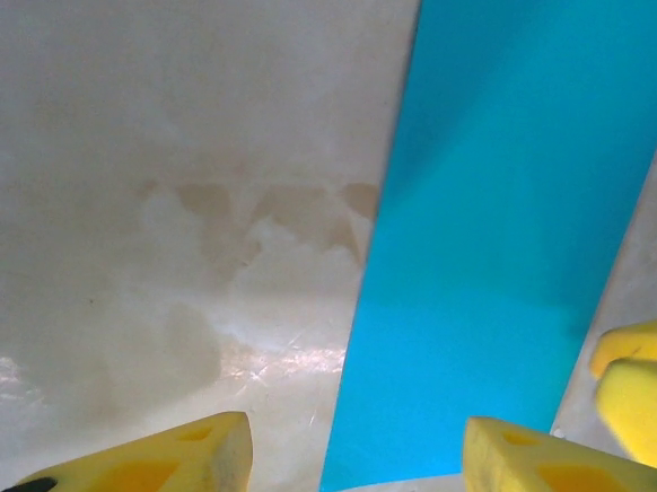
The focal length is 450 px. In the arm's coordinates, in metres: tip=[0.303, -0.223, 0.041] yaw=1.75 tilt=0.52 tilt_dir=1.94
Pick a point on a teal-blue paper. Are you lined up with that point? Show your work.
Teal-blue paper: pixel (537, 102)
Where the gripper would land: (306, 373)
Gap right in the picture ~ 0.070 m
Gap up in the picture ~ 0.067 m
Picture right, in the arm's axes = (cos(yaw), sin(yaw)) = (cos(1.75), sin(1.75)) = (-0.178, 0.984)
Picture up, in the arm's axes = (-sin(yaw), cos(yaw)) = (-0.984, -0.178)
Move = gap right * picture right + gap up * picture up = 0.070 * (-0.178, 0.984) + 0.067 * (-0.984, -0.178) = (-0.078, 0.057) m
Target = tip + move = (0.303, -0.223) + (-0.078, 0.057) = (0.225, -0.166) m
Length of the move = sqrt((-0.078)**2 + 0.057**2) = 0.097 m
Lined up (within 0.02 m)? 0.097 >= 0.02, so no
